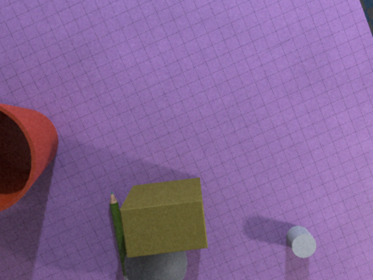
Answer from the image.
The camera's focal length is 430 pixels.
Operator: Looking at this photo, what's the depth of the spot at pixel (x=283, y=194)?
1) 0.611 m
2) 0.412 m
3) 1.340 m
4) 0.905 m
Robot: 2
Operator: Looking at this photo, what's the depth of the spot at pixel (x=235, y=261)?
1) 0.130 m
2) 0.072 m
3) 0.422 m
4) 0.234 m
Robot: 3
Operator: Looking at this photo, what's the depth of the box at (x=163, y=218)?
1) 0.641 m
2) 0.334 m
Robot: 2
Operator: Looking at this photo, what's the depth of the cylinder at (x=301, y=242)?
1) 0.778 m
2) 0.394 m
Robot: 2
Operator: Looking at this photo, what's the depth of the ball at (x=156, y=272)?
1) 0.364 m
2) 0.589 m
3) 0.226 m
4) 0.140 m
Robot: 1
